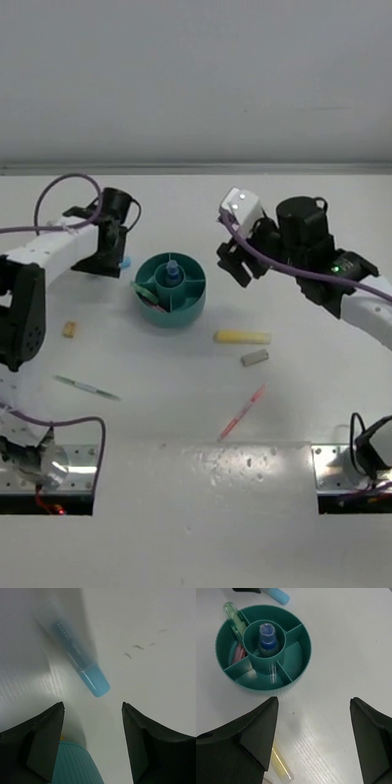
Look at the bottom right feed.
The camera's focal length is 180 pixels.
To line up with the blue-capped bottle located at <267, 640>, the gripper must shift left.
